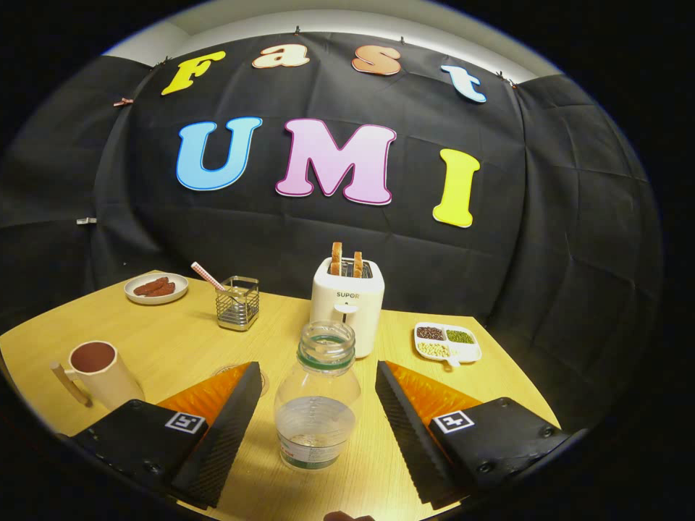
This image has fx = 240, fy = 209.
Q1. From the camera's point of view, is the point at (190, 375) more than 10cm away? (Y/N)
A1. Y

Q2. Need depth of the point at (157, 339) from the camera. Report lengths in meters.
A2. approx. 0.315m

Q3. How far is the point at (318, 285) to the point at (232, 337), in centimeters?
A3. approx. 21.2cm

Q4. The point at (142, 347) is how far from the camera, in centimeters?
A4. approx. 27.4cm

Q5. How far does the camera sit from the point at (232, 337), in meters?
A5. approx. 0.389m

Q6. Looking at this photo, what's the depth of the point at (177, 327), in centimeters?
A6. approx. 38.2cm

